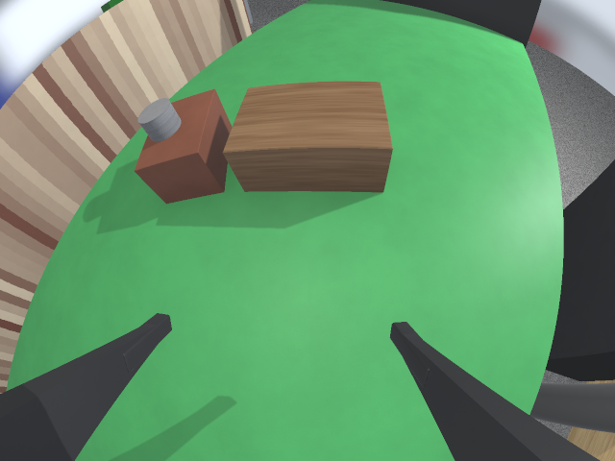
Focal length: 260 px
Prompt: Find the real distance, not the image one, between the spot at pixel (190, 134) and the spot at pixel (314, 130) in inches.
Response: 5 inches

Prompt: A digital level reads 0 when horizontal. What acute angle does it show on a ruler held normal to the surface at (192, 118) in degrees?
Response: 90 deg

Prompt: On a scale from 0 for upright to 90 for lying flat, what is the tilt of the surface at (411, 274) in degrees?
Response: 90 deg

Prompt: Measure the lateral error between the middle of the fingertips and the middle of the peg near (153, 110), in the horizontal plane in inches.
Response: 9 inches

